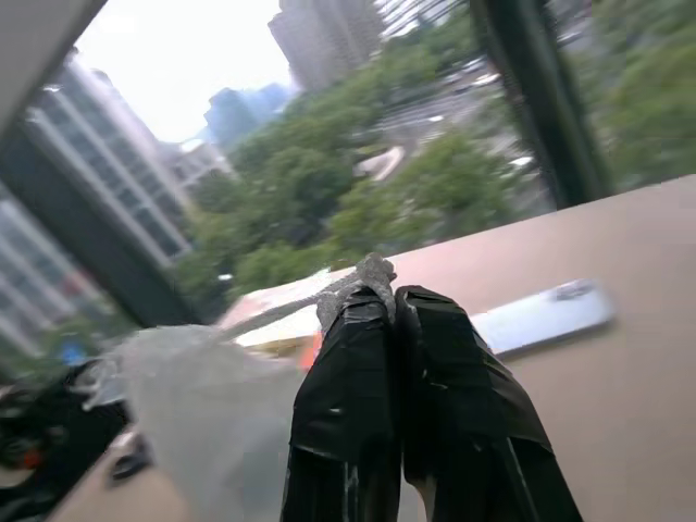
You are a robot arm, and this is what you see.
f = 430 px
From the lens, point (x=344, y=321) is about 77 mm away.
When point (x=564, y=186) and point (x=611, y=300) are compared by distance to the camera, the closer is point (x=611, y=300).
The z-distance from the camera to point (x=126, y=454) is 735 mm.
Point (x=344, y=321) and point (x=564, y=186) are 938 mm apart.
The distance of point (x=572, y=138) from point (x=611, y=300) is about 570 mm.
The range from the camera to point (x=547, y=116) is 823 mm.
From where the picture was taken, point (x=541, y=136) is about 845 mm away.
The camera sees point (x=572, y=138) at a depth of 844 mm.
